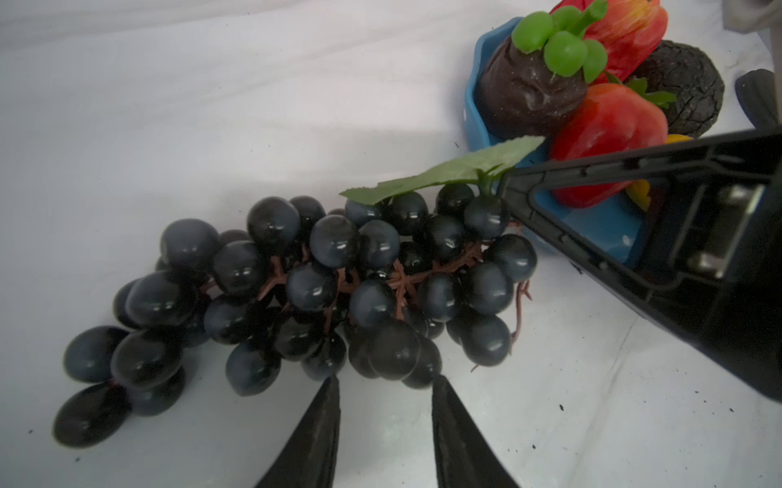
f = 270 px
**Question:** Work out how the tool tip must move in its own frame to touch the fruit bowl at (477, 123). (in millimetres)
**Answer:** 54 to the right; 71 up; 114 forward

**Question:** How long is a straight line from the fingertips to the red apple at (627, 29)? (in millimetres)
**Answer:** 225

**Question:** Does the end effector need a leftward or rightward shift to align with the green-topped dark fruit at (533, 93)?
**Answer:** right

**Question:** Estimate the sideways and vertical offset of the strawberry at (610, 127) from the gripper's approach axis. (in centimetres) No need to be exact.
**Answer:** 12 to the right; 7 up

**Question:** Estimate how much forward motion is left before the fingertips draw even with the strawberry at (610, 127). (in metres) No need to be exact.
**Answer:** 0.10

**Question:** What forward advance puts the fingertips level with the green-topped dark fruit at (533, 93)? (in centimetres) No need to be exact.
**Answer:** 10

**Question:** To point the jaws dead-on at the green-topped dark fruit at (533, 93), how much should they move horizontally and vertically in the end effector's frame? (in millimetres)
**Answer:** 79 to the right; 86 up

